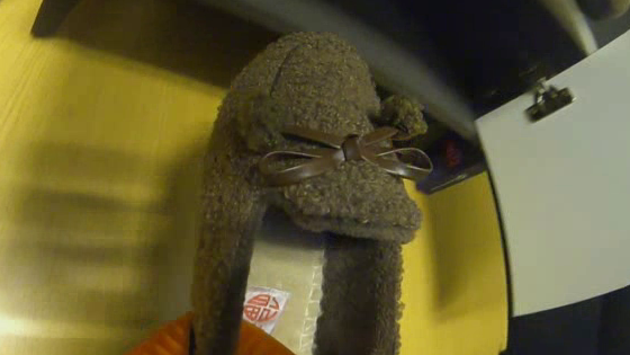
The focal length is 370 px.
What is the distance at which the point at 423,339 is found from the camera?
415 millimetres

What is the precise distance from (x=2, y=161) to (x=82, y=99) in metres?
0.084

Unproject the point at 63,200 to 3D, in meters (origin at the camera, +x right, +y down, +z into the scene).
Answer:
(-0.165, 0.019, 0.196)

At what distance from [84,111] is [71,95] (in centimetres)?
1.9

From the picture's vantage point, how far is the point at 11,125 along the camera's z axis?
0.601 feet

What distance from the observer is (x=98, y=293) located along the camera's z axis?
0.192m

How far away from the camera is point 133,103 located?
0.254 m

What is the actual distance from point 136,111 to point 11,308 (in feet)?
0.636

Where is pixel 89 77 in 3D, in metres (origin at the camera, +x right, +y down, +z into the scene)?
(-0.175, -0.093, 0.235)

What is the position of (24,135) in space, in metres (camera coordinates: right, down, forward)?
(-0.199, -0.033, 0.188)

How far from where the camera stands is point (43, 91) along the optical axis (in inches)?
8.09

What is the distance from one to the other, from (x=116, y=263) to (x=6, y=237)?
3.10 inches

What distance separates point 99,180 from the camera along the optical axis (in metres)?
0.218

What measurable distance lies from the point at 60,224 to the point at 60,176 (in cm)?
3.9

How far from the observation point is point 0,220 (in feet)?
0.533

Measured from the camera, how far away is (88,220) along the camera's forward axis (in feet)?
0.668

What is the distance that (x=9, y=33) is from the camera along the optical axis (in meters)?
0.195

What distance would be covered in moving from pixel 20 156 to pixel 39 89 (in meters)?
0.065
